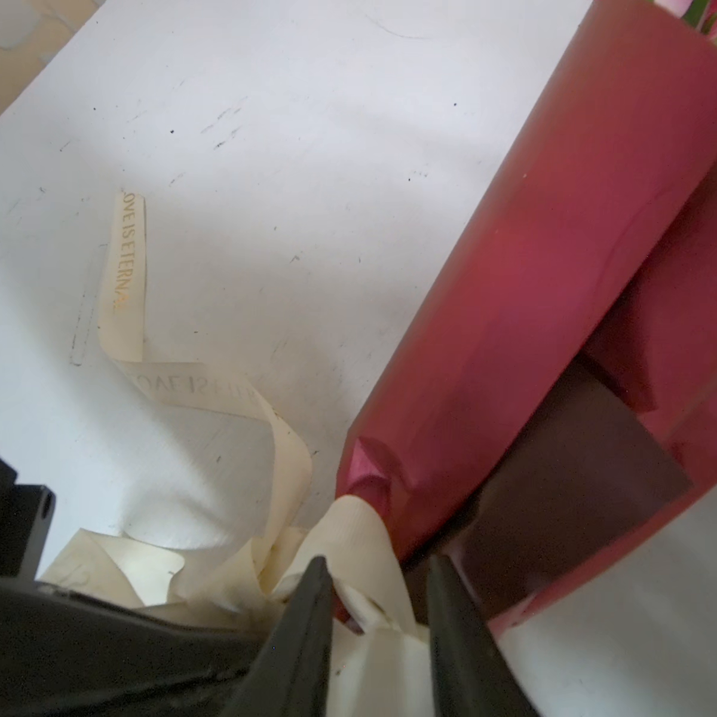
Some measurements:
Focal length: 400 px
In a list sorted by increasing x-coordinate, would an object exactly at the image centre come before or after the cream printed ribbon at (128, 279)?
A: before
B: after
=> B: after
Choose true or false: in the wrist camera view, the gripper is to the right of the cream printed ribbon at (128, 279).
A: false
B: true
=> B: true
